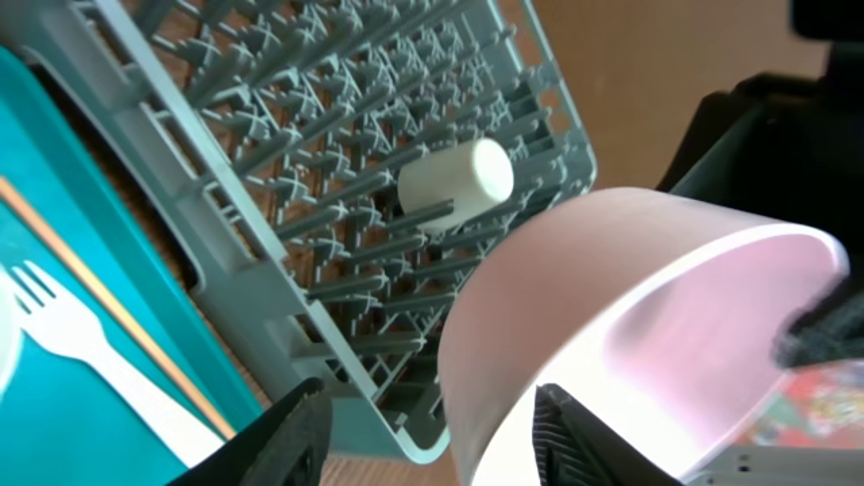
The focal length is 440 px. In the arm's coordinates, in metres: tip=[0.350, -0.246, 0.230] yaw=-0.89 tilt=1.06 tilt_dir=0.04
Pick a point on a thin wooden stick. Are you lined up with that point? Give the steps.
Thin wooden stick: at (127, 317)
Where the gripper would land if lowered straight down: (133, 387)
Gap right in the image: about -0.009 m
Gap up in the image: about 0.038 m
Image right, in the arm's axes = (cos(yaw), sin(yaw)) = (cos(-0.89), sin(-0.89)) = (0.629, -0.777)
Image up, in the arm's axes = (-sin(yaw), cos(yaw)) = (0.777, 0.629)
Move = gap right * image right + gap up * image up = -0.009 * (0.629, -0.777) + 0.038 * (0.777, 0.629) = (0.024, 0.031) m
Goal = tip + move = (0.350, -0.246) + (0.024, 0.031) = (0.374, -0.215) m
Distance to move = sqrt(0.024^2 + 0.031^2) = 0.039 m
Lined up (within 0.02 m)? 0.039 >= 0.02, so no
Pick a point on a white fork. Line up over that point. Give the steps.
White fork: at (61, 324)
Where the gripper would land if lowered straight down: (133, 387)
Gap right in the image: about -0.038 m
Gap up in the image: about 0.031 m
Image right, in the arm's axes = (cos(yaw), sin(yaw)) = (cos(-0.89), sin(-0.89)) = (0.629, -0.777)
Image up, in the arm's axes = (-sin(yaw), cos(yaw)) = (0.777, 0.629)
Move = gap right * image right + gap up * image up = -0.038 * (0.629, -0.777) + 0.031 * (0.777, 0.629) = (0.000, 0.049) m
Goal = tip + move = (0.350, -0.246) + (0.000, 0.049) = (0.350, -0.197) m
Distance to move = sqrt(0.000^2 + 0.049^2) = 0.049 m
Lined up already (within 0.02 m)? 0.049 >= 0.02, so no
